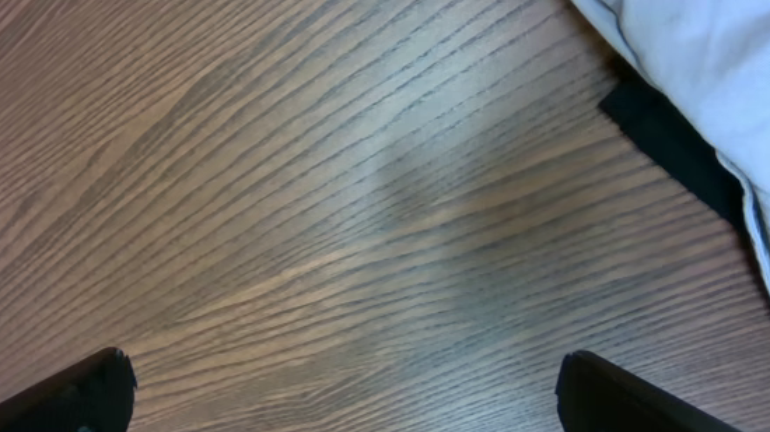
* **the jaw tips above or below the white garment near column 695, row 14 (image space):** Below.
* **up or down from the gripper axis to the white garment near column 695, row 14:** Up.
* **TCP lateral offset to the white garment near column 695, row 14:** 12.0 centimeters right.
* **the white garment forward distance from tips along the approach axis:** 9.7 centimeters.
